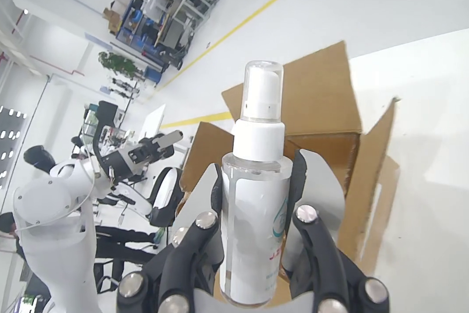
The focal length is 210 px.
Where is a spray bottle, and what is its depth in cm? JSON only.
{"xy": [257, 171], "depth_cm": 10.3}
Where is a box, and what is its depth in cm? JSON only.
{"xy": [320, 111], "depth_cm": 32.1}
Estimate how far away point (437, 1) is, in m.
1.049
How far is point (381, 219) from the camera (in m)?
0.363
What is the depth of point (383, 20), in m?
1.281
